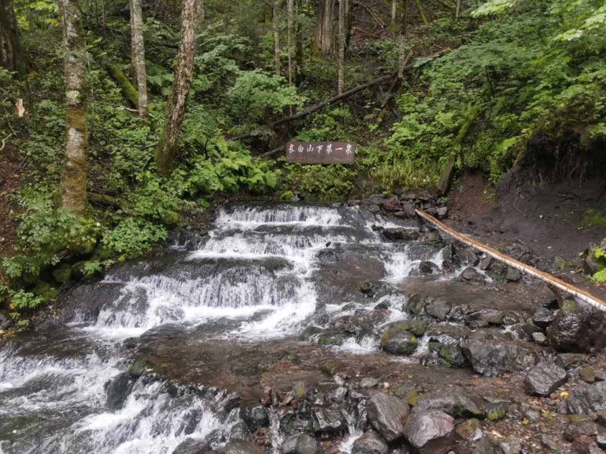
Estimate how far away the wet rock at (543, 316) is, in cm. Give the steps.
Endpoints: (546, 307), (538, 327)
Physical size: about 30.4 cm
Size in pixels = sqrt((546 - 538)^2 + (327 - 307)^2) = 22 px
Focal length: about 430 px
Depth = focal length * physical size / size in pixels = 430 * 30.4 / 22 = 594.2 cm
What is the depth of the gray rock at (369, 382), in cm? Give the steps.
Endpoints: (359, 382), (378, 382)
Physical size: about 23.7 cm
Size in pixels = 378 - 359 = 19 px
Depth = focal length * physical size / size in pixels = 430 * 23.7 / 19 = 536.4 cm
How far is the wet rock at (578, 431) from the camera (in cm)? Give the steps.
Endpoints: (563, 434), (597, 425)
Physical size: about 33.9 cm
Size in pixels = sqrt((597 - 563)^2 + (434 - 425)^2) = 35 px
Depth = focal length * physical size / size in pixels = 430 * 33.9 / 35 = 416.5 cm
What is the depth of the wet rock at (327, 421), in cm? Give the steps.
Endpoints: (313, 420), (346, 420)
Physical size: about 37.0 cm
Size in pixels = 346 - 313 = 33 px
Depth = focal length * physical size / size in pixels = 430 * 37.0 / 33 = 482.1 cm
